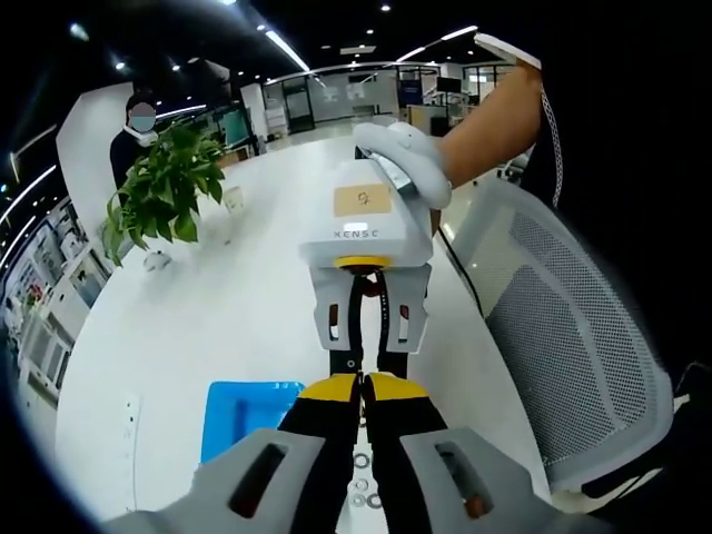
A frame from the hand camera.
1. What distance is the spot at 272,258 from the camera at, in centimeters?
Roughly 46.0 centimeters.
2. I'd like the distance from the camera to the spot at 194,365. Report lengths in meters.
Roughly 0.280 meters.
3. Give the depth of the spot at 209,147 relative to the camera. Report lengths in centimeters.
Roughly 44.8 centimeters.
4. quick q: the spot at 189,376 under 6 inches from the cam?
No.
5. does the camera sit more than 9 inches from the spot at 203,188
Yes.
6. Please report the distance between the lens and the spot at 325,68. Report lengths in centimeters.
Roughly 435.4 centimeters.
